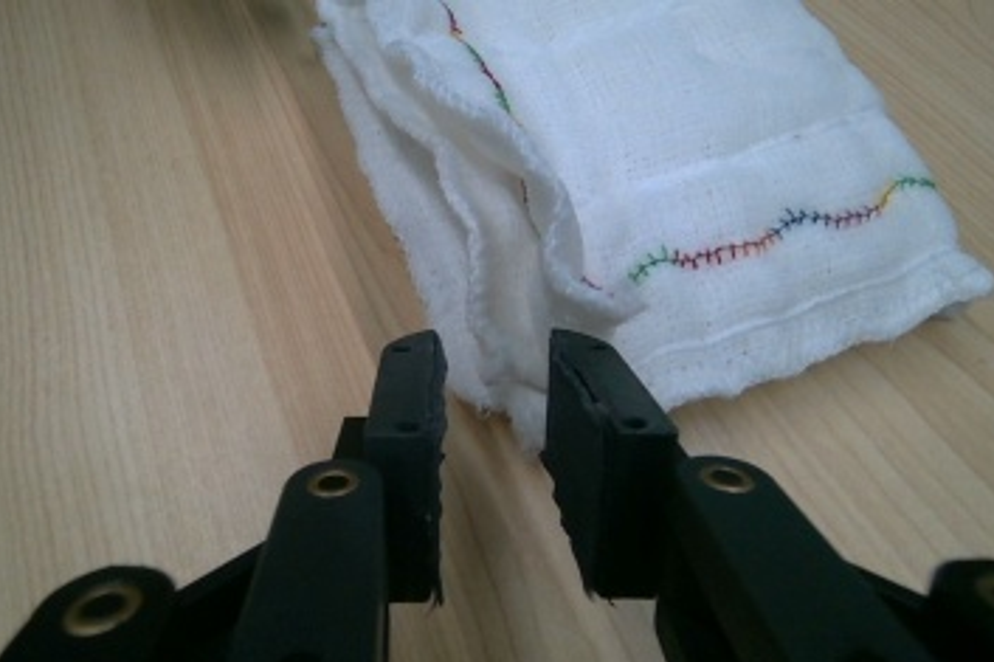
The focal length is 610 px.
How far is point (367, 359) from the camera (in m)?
0.140
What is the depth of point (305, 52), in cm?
19.2
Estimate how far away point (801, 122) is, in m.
0.144
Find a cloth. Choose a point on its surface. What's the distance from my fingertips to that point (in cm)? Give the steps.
Where the fingertips would meet: pixel (492, 373), depth ≈ 11.2 cm
Cloth: pixel (646, 170), depth ≈ 13.9 cm
Forward = object depth - fingertip depth = 13.9 - 11.2 = 2.7 cm
Right of the fingertips ≈ 3.7 cm
Down from the fingertips ≈ -4.4 cm
Straight-line distance = sqrt(forward^2 + right^2 + down^2) = sqrt(2.7^2 + 3.7^2 + (-4.4)^2) = 6.4 cm
